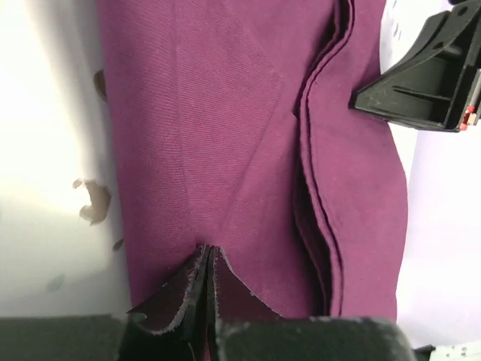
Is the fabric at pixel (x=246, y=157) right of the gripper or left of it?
right
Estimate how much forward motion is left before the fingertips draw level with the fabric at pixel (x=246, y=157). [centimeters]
3.9 centimeters
